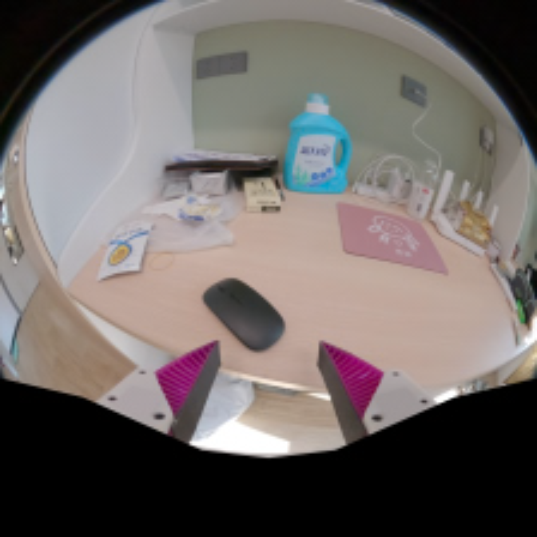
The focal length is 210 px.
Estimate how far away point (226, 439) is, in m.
0.664
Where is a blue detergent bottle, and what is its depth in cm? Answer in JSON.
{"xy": [310, 159], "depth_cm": 46.2}
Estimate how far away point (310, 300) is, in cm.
27.4
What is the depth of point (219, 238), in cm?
34.4
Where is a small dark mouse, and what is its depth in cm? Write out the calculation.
Pixel: (240, 308)
Edge pixels: (229, 327), (260, 297)
Apparent size = √((260 − 229)² + (327 − 297)²) = 43 px
True size ≈ 5.0 cm
Distance from the camera = focal length × true size / apparent size = 210 × 5.0 / 43 = 24.4 cm
